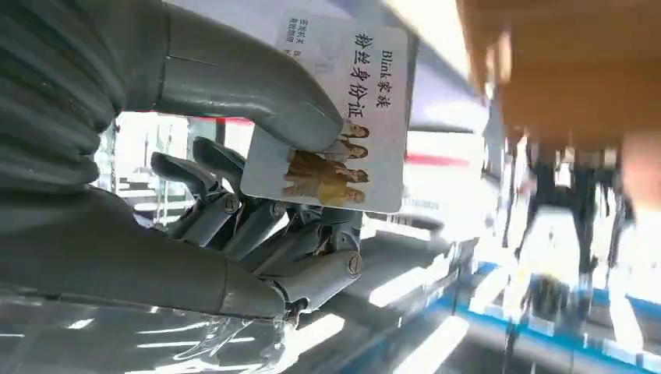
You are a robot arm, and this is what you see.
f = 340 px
measured depth of the spot at (544, 115): 0.2 m
farther from camera (the spot at (585, 223) vs the spot at (642, 120)): the spot at (585, 223)
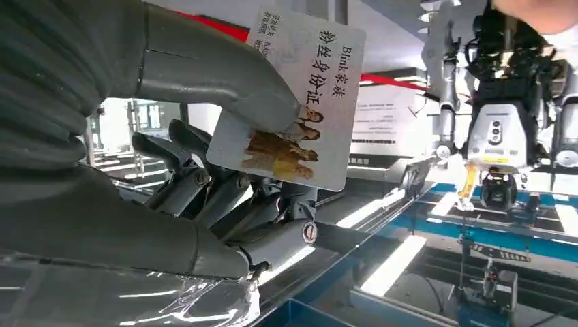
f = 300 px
measured depth of the spot at (512, 106): 1.6 m
farther from camera (the spot at (369, 88) vs the spot at (493, 135)): the spot at (369, 88)
